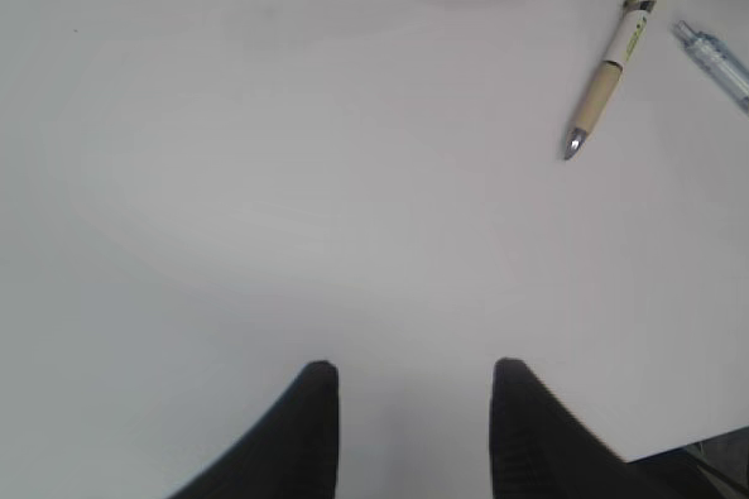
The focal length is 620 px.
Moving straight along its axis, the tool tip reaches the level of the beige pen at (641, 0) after 254 mm.
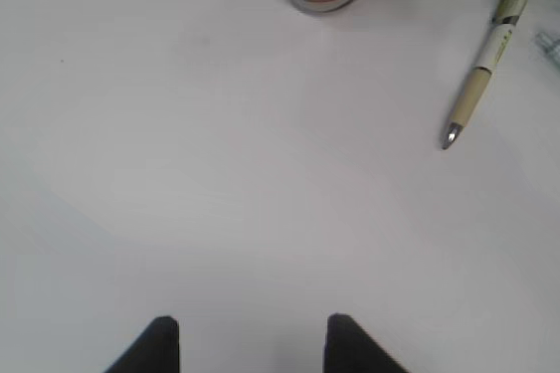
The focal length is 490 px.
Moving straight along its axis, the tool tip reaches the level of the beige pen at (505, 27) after 228 mm.
